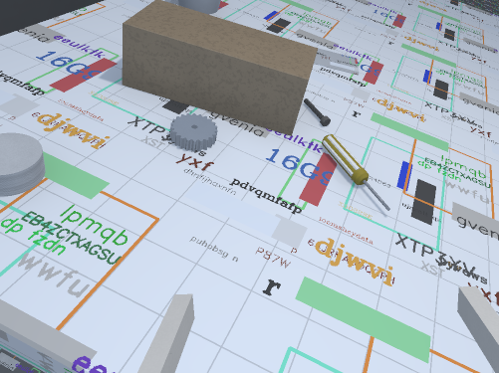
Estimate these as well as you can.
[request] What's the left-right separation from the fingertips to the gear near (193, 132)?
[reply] 4.2 inches left
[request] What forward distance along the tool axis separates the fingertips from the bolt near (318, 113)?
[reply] 13.0 inches
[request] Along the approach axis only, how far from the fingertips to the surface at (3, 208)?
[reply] 5.4 inches
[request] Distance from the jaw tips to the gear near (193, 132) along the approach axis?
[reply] 9.5 inches
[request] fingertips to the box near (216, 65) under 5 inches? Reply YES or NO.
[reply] NO
